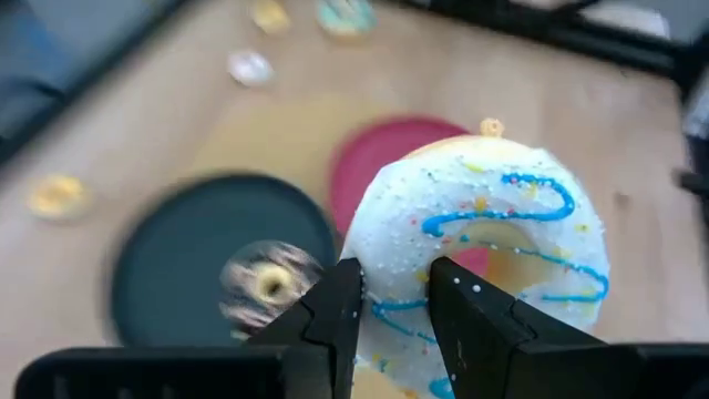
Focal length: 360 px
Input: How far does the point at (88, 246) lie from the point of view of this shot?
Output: 13.2 inches
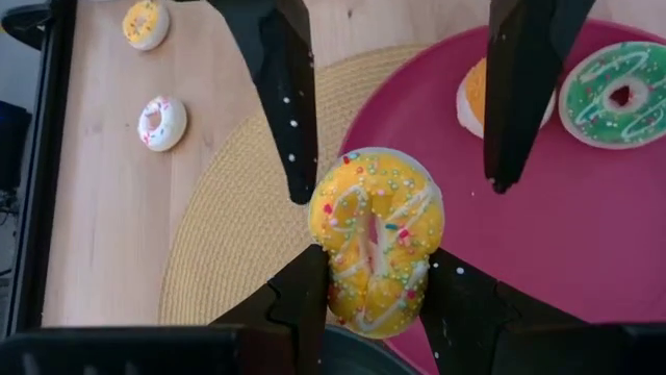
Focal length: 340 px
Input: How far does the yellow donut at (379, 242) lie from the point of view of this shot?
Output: 3.5 inches
